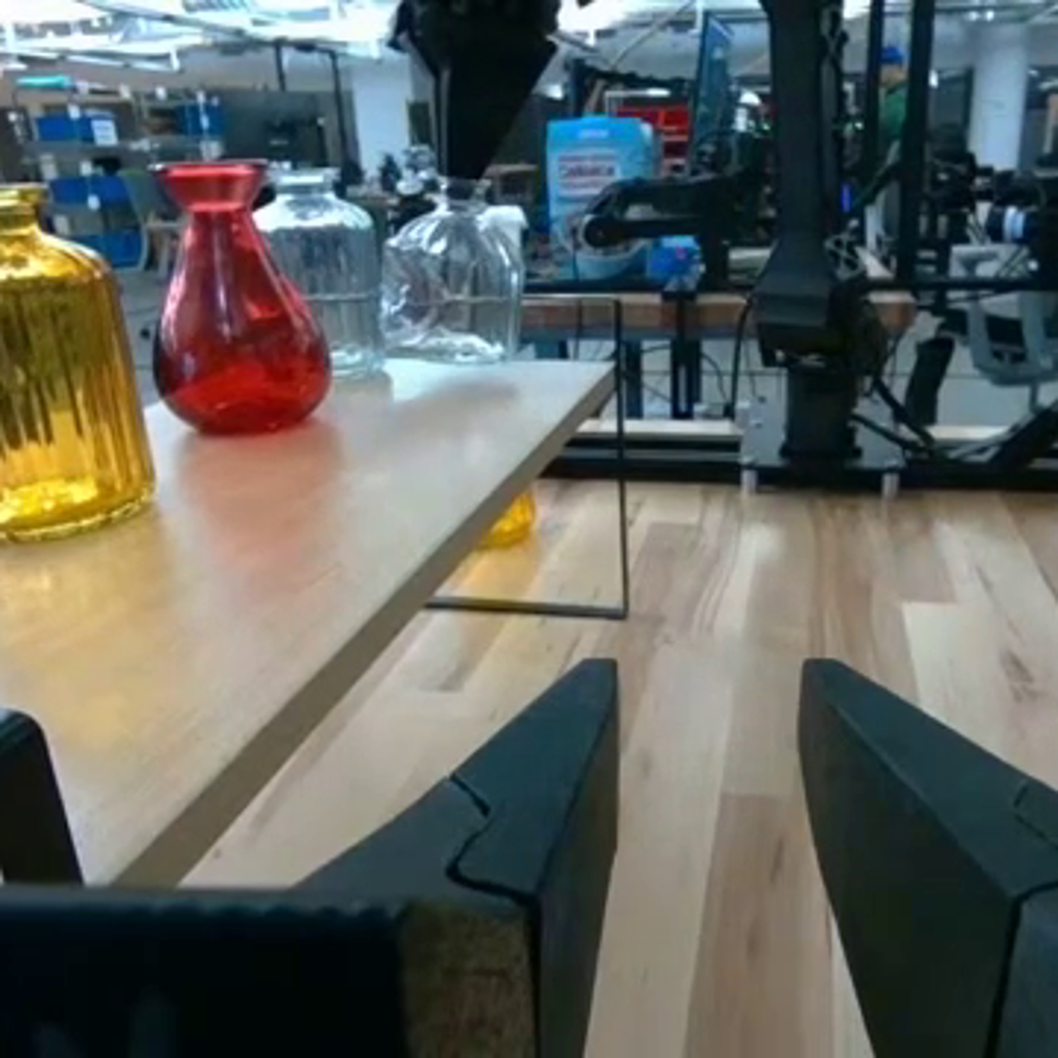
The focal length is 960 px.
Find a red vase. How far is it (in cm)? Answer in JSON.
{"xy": [239, 357], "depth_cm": 36.5}
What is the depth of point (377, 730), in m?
0.44
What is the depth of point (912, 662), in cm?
48.7
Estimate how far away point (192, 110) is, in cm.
415.6
